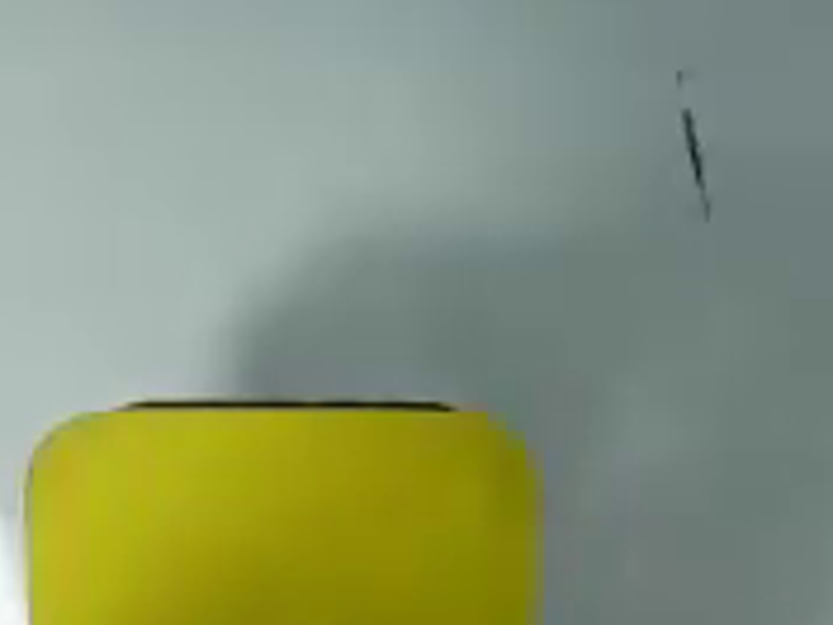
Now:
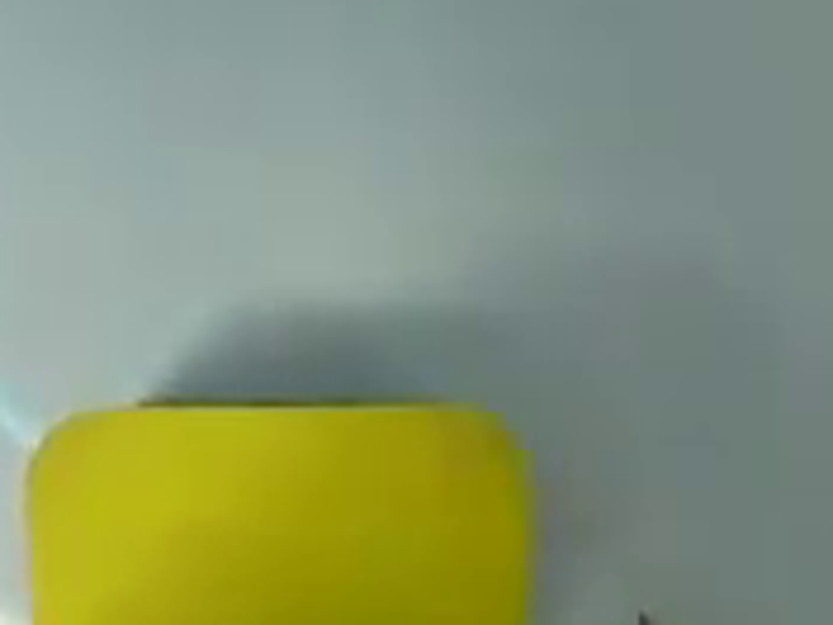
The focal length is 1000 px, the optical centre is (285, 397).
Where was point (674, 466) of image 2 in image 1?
hidden
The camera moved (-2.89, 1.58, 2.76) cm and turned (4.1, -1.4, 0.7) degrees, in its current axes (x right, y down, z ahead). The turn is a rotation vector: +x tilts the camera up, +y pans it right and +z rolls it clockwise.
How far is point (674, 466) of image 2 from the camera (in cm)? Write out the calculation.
Match in image 1: hidden, so can't triangulate
Depth by eye ≈ 11.9 cm
